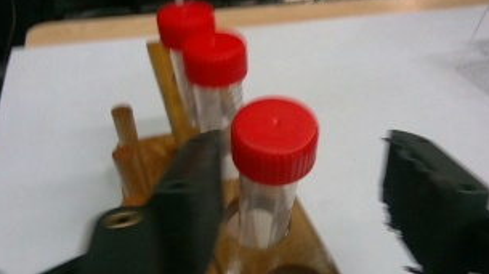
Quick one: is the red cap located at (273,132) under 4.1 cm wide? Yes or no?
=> yes
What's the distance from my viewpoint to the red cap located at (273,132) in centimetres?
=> 7.8 cm
